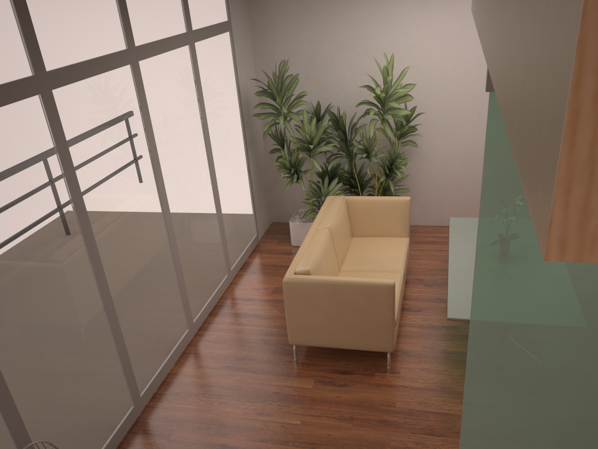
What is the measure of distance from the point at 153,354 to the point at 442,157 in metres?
3.98

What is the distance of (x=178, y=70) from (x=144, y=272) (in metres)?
1.74

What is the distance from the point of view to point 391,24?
6.03 meters

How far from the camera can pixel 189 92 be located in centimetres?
491

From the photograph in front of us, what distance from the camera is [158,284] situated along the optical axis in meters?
4.38

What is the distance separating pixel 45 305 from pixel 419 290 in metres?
3.54

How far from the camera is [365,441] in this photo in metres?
3.66

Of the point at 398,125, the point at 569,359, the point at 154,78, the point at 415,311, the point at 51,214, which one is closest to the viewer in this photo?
the point at 569,359

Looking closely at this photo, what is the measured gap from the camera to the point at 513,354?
169 cm

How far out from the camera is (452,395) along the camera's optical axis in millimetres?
4016

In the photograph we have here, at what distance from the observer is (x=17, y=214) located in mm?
2912

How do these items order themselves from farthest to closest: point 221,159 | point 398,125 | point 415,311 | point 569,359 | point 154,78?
point 398,125 → point 221,159 → point 415,311 → point 154,78 → point 569,359

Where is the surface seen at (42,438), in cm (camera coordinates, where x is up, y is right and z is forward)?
(-123, -149, 305)

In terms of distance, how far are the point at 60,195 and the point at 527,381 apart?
2708 mm

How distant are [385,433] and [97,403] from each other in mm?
1980

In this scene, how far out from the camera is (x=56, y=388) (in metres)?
3.18

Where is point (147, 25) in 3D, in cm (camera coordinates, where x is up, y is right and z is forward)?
(146, -112, 422)

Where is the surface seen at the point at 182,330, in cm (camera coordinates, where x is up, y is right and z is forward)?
(-94, -104, 478)

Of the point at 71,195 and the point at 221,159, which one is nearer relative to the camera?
the point at 71,195

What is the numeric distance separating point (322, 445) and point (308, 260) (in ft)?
4.73

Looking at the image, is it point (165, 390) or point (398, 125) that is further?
point (398, 125)

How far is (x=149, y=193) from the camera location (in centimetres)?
424

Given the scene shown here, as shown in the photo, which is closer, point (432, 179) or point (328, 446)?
point (328, 446)
